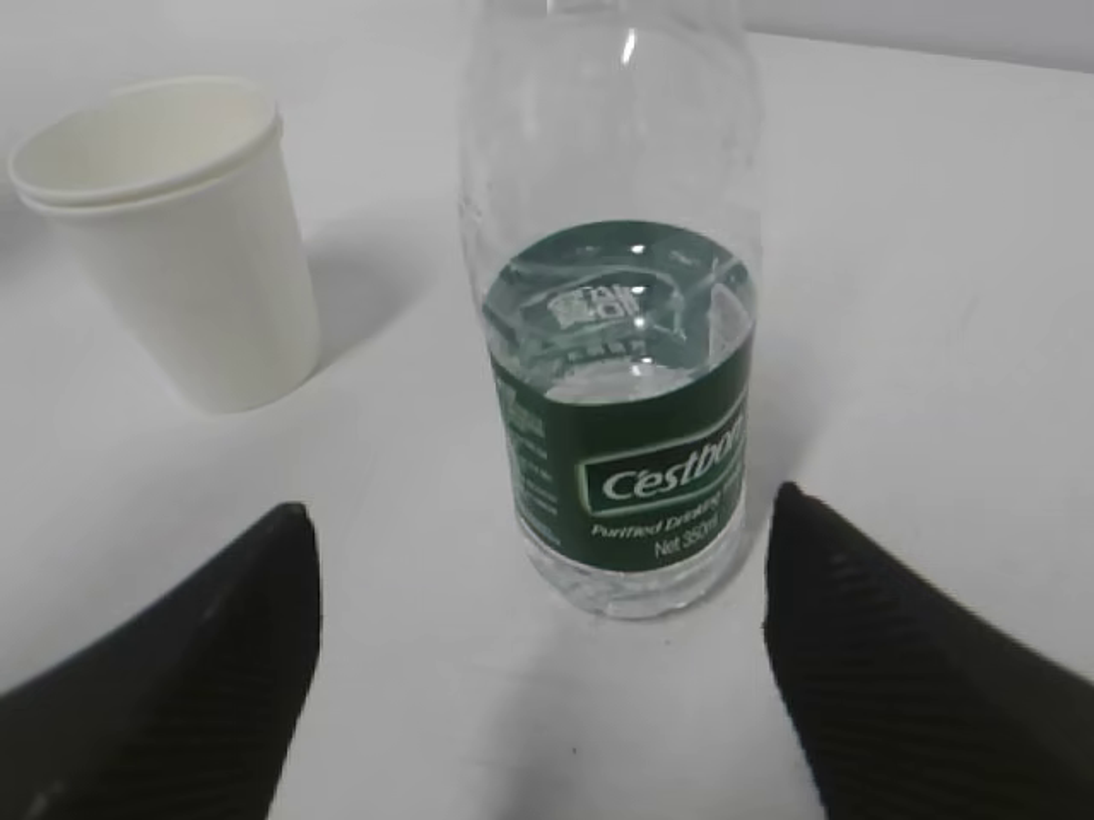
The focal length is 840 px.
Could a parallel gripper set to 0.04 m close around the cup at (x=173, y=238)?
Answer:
no
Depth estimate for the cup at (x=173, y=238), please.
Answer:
Depth: 22.7 cm.
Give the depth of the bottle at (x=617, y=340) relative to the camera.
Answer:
14.5 cm, roughly.
